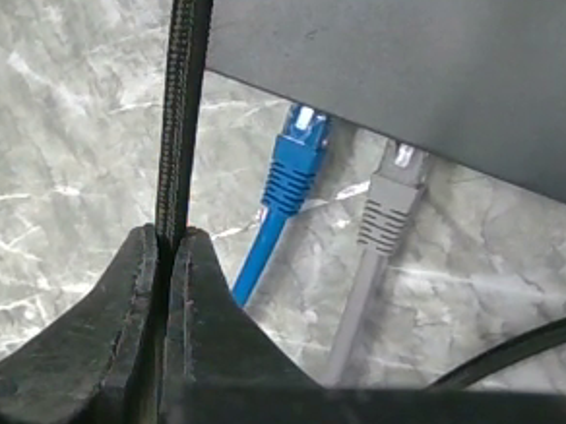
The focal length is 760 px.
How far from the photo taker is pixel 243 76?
212 mm

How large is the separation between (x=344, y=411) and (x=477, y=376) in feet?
0.654

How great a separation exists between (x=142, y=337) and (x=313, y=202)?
149mm

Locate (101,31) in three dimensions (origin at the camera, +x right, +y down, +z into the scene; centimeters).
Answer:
(-6.3, -6.3, 25.8)

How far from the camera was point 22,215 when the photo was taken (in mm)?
283

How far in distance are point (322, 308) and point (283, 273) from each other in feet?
0.053

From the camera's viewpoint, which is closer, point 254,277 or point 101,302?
point 101,302

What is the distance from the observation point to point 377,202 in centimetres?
21.5

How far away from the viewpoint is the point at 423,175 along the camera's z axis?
0.215 m

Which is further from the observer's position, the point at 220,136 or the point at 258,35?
the point at 220,136

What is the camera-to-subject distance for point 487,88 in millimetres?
189

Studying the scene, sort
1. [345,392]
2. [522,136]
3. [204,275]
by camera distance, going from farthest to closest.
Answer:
[522,136]
[204,275]
[345,392]

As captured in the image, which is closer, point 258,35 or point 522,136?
point 522,136

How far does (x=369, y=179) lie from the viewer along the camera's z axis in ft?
0.756

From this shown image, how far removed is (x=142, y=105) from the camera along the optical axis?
0.840 ft

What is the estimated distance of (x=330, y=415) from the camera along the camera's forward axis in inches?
1.35

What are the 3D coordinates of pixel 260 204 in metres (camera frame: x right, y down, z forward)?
(-0.008, -0.003, 0.245)

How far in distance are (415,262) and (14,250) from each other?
0.503 ft

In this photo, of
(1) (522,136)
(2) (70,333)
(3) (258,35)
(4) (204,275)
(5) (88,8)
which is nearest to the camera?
(2) (70,333)

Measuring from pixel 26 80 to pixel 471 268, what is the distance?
0.169 m

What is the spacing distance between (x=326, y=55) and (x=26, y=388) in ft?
0.483

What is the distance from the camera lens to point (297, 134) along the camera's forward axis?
0.718 feet

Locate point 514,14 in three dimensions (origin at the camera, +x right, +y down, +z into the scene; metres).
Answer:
(0.055, -0.047, 0.184)
